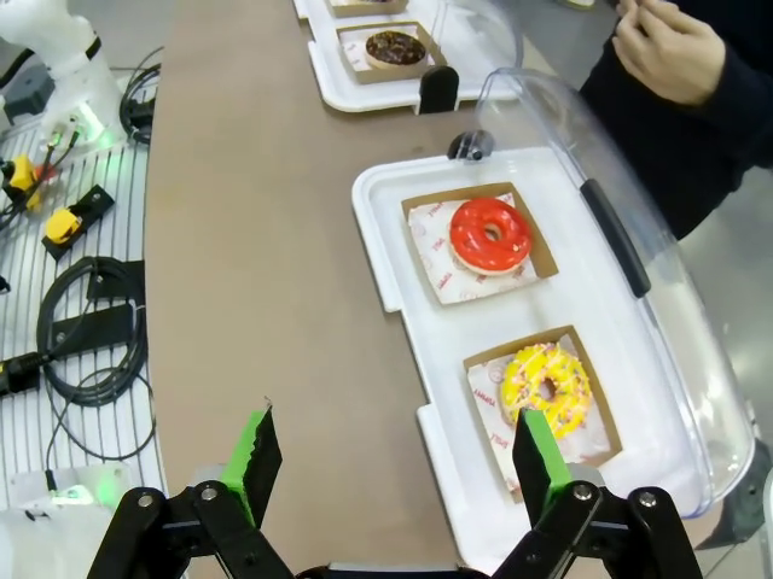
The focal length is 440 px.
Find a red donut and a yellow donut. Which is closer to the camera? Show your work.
Red donut: pixel (489, 235), depth ≈ 47.3 cm
Yellow donut: pixel (544, 364), depth ≈ 39.7 cm
Depths: 39.7 < 47.3
Closer: yellow donut
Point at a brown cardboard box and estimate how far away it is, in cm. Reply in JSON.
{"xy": [366, 75], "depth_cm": 56.6}
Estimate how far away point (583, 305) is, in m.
0.463
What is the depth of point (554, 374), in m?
0.397
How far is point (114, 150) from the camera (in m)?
0.696
